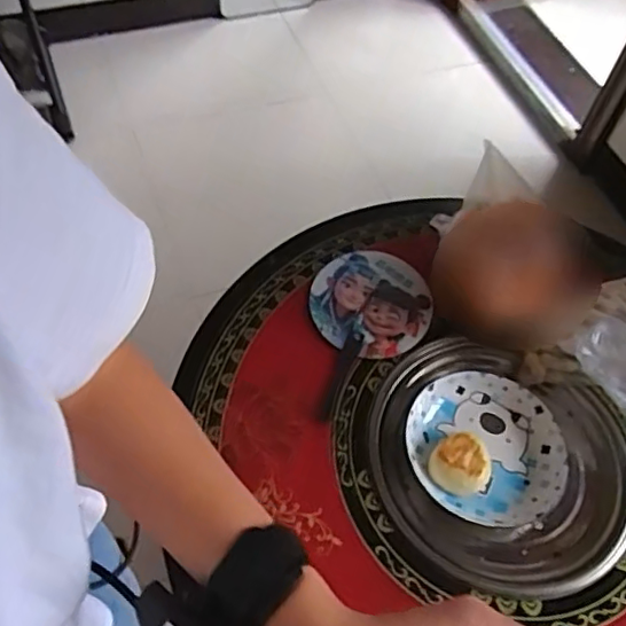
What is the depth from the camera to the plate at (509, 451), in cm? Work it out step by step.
Opposite edges: (405, 446), (566, 446)
True span across the line of sight ≈ 18.5 cm
Span in pixels = 566 - 405 = 161 px
Focal length ≈ 670 px
Depth = focal length · true span / span in pixels = 670 · 18.5 / 161 = 77.0 cm
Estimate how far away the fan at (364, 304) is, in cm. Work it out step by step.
Opposite edges: (307, 304), (432, 304)
True span across the line of sight ≈ 16.2 cm
Span in pixels = 432 - 307 = 125 px
Depth = focal length · true span / span in pixels = 670 · 16.2 / 125 = 86.8 cm
